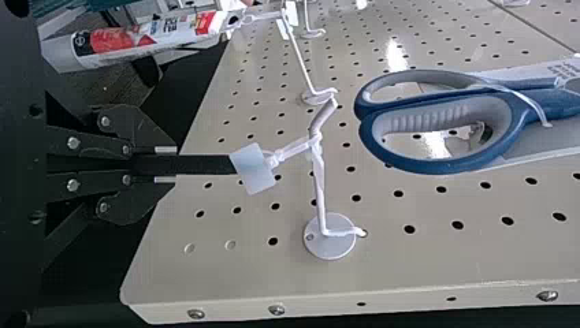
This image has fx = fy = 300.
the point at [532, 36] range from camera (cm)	33.6
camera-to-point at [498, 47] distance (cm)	32.9
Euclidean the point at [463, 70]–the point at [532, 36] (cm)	11.2
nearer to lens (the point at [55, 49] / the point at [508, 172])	point at [508, 172]
